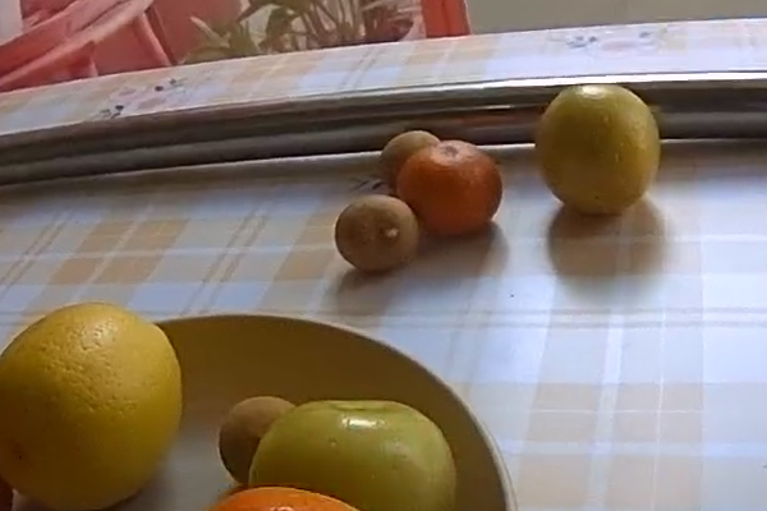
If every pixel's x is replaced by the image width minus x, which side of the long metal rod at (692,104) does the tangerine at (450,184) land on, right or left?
right
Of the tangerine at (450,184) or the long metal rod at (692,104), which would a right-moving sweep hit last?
the long metal rod
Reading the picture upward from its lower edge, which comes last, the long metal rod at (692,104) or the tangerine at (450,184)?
the long metal rod
